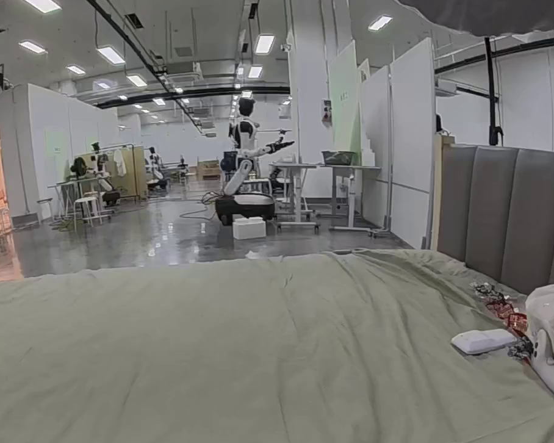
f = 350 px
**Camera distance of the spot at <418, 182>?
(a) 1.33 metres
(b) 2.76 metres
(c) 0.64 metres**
(b)

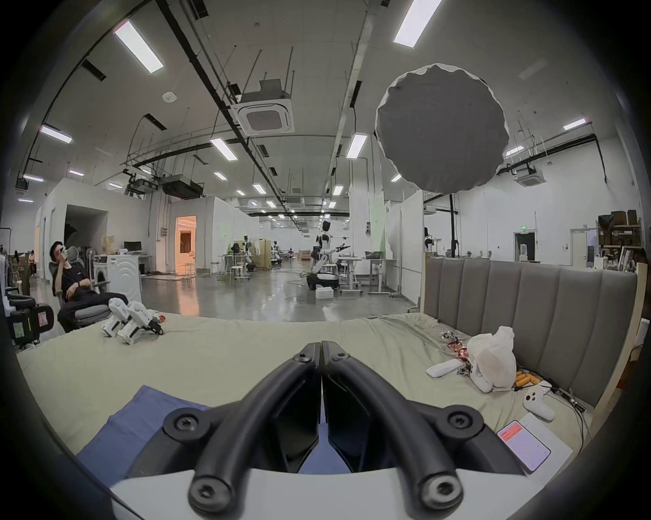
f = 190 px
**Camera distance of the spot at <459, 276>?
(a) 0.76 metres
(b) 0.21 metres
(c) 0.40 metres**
(a)

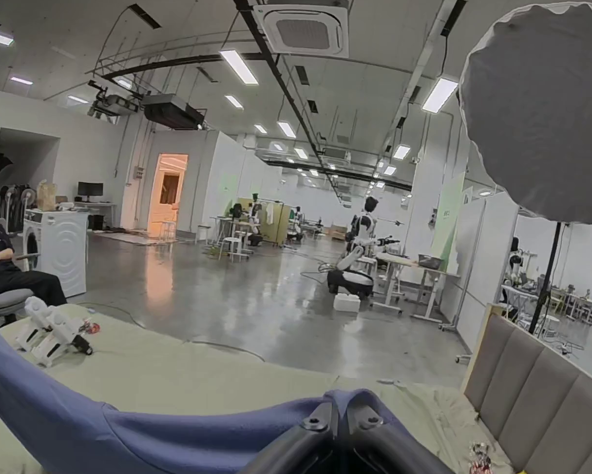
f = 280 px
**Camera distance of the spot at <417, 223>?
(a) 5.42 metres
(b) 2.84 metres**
(a)

